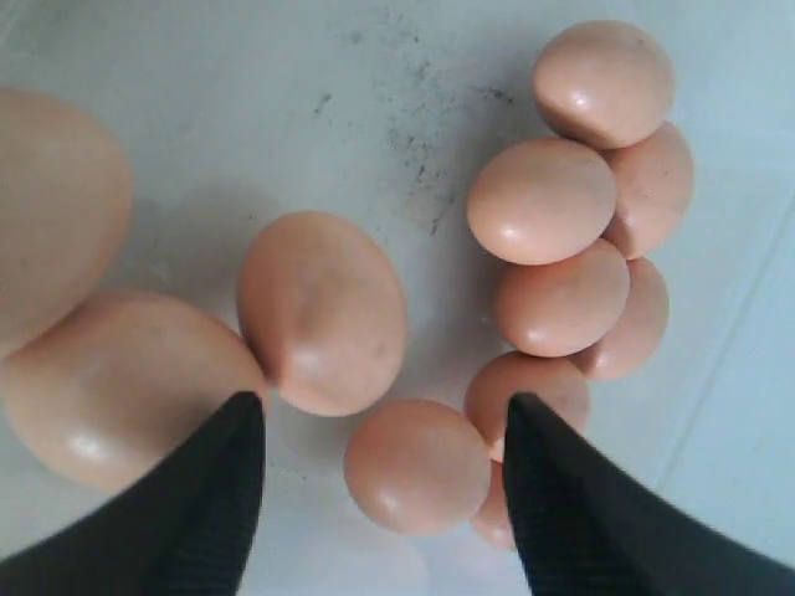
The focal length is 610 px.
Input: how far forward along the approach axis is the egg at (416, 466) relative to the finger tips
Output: 54 mm
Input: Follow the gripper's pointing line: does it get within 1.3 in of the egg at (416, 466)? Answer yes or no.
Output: no
